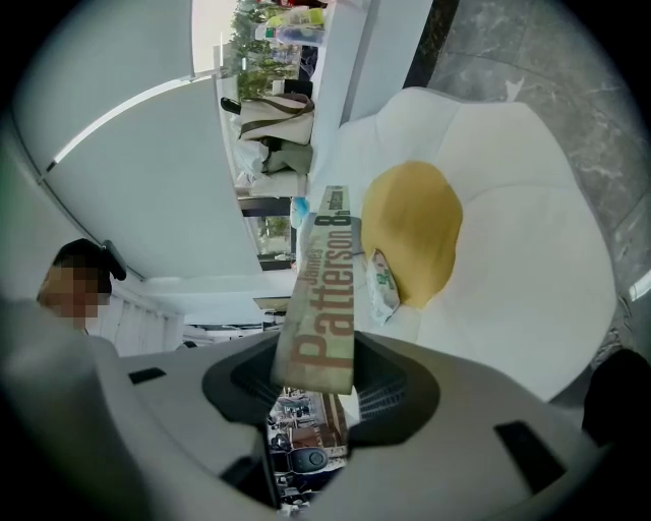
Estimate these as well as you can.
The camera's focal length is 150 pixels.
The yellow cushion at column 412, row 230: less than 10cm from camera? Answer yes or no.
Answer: no
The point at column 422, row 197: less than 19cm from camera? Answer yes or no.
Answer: no
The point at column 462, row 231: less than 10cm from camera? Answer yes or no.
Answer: no
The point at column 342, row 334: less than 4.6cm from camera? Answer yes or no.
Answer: no
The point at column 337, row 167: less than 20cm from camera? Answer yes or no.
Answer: no
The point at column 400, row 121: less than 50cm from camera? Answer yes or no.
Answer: yes
